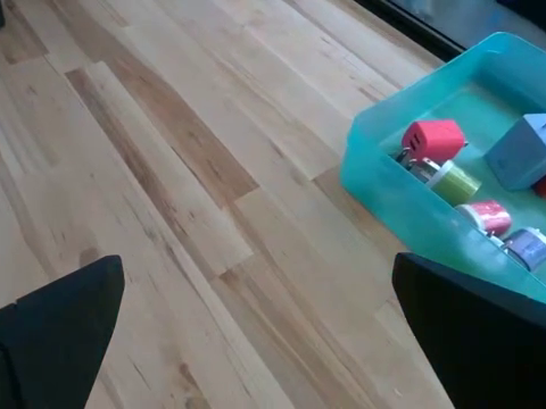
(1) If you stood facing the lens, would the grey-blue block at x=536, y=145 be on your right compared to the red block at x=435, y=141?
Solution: no
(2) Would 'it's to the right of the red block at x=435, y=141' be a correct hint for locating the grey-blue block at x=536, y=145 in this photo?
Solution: yes
